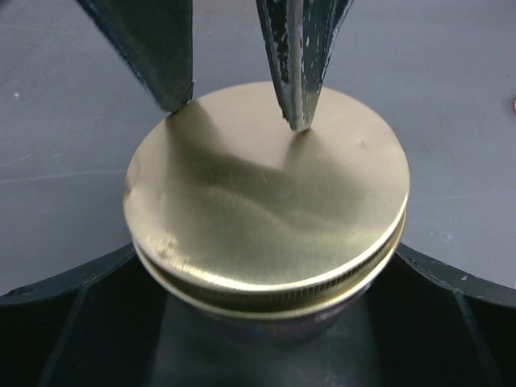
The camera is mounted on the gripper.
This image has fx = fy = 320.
(1) Does a 15 cm opening suffice to grasp the round gold lid at [240, 203] across its width? True or false?
Solution: true
